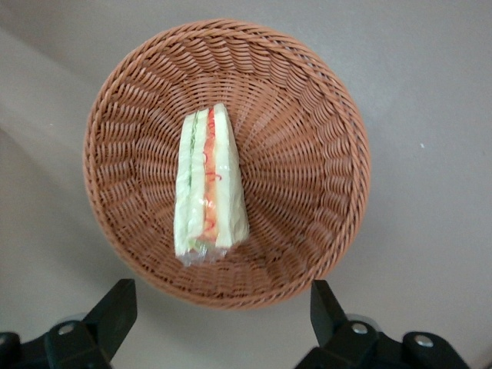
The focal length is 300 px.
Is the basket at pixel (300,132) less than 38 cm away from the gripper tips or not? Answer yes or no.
yes
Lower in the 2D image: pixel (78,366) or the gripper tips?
pixel (78,366)
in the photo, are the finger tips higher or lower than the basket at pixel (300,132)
lower
